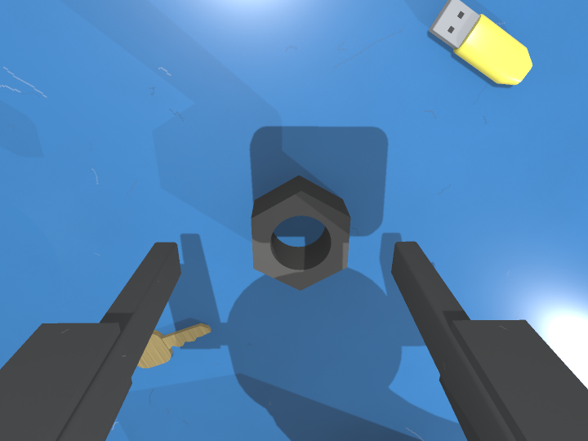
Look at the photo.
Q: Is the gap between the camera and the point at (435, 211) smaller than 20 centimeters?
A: yes
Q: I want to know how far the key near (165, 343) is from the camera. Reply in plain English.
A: Close to 18.9 centimeters.
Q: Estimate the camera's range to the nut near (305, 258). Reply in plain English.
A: Estimated at 16.2 centimeters.
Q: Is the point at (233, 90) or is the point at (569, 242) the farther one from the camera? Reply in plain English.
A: That would be the point at (569, 242).
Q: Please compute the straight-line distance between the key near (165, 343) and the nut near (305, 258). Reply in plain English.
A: Roughly 8.8 centimeters.
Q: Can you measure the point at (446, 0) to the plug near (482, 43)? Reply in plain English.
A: ~2.0 centimeters
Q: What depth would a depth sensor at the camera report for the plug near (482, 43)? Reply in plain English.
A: 13.2 centimeters or so.
